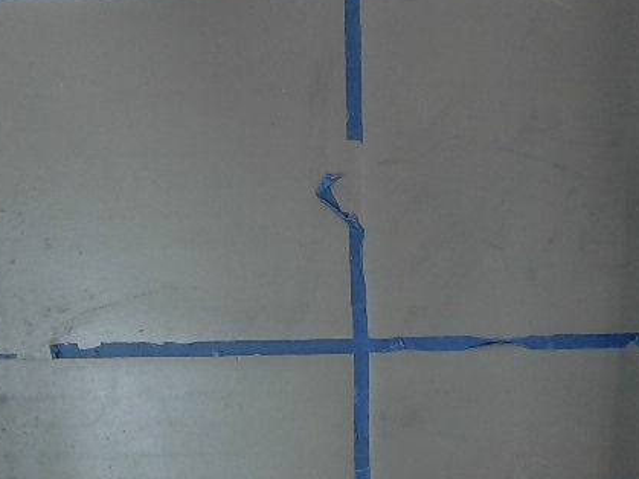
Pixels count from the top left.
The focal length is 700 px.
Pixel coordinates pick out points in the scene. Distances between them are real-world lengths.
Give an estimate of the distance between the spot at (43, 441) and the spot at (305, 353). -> 192 millimetres.
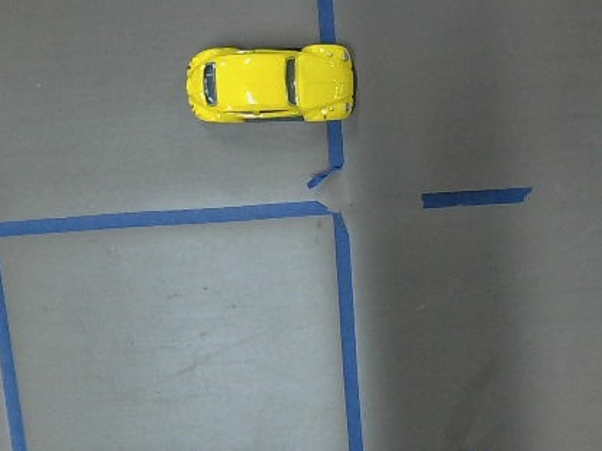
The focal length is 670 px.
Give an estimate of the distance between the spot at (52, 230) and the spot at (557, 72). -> 358 millimetres.
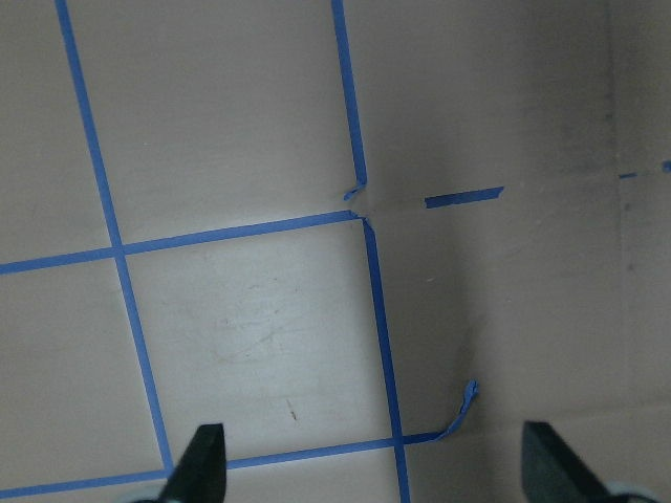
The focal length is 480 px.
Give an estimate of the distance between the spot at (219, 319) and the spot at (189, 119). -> 192 millimetres.
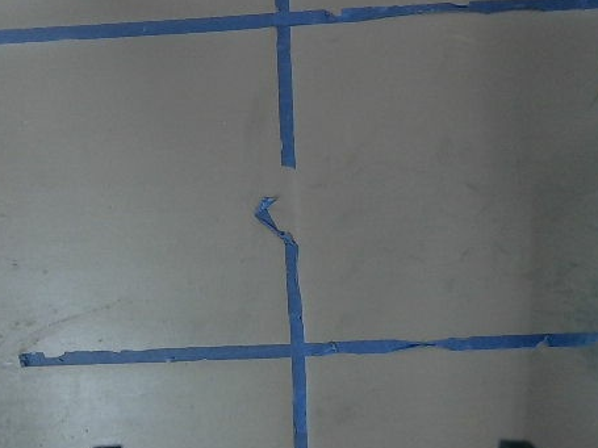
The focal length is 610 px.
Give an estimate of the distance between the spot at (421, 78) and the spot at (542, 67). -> 84 millimetres.
